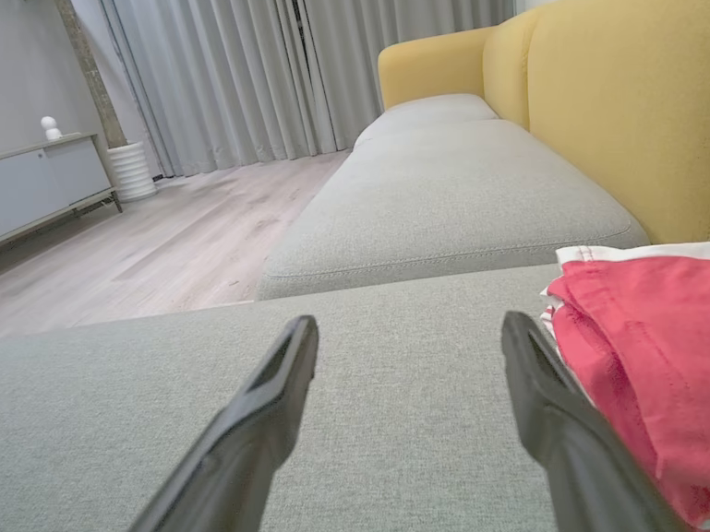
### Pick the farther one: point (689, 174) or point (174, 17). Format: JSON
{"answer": "point (174, 17)"}

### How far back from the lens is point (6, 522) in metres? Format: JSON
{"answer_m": 0.252}

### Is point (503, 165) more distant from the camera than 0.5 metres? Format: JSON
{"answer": true}

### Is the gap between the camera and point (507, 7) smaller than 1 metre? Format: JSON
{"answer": false}

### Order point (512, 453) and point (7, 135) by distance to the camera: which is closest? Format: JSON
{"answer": "point (512, 453)"}

